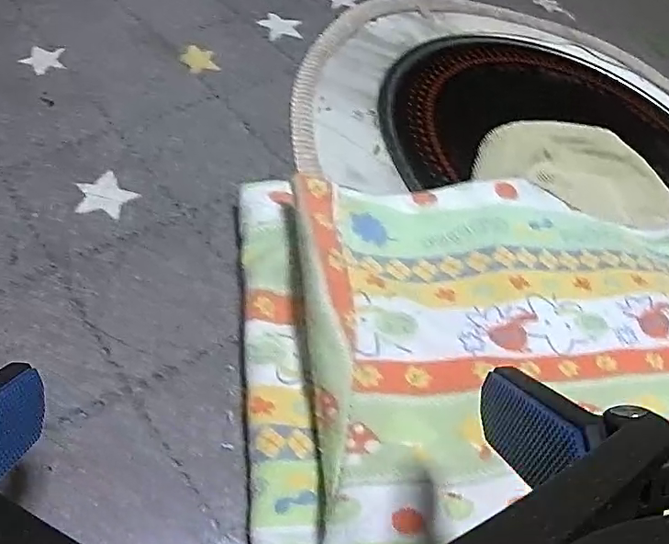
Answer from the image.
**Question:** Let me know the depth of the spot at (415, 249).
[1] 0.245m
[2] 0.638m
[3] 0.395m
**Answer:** [1] 0.245m

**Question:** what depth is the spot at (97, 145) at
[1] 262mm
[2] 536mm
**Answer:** [1] 262mm

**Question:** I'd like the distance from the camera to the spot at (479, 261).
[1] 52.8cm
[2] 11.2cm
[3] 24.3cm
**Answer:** [3] 24.3cm

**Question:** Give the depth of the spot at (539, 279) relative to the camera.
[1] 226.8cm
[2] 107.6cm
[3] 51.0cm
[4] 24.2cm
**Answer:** [4] 24.2cm

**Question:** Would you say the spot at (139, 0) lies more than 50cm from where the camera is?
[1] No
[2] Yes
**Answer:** [1] No

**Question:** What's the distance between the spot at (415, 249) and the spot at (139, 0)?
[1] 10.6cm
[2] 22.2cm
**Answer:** [2] 22.2cm

